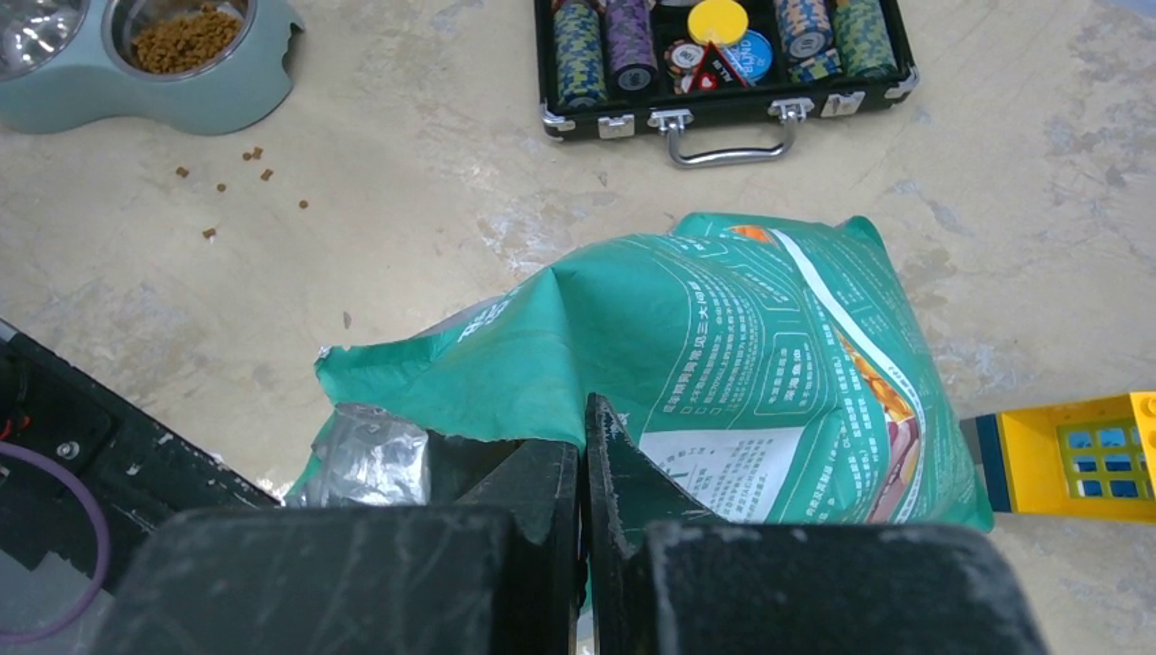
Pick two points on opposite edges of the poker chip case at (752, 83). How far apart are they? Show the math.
True span ≈ 30.0 cm
Endpoints: (539, 83), (916, 83)
Apparent span = 916 - 539 = 377 px
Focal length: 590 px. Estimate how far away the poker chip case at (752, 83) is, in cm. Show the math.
Depth = focal length × true span / apparent span = 590 × 30.0 / 377 = 46.9 cm
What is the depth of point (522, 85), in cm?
52.4
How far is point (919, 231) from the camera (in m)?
0.47
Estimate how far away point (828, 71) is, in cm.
45.8
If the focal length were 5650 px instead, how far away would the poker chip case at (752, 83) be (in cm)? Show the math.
Depth = focal length × true span / apparent span = 5650 × 30.0 / 377 = 449.6 cm
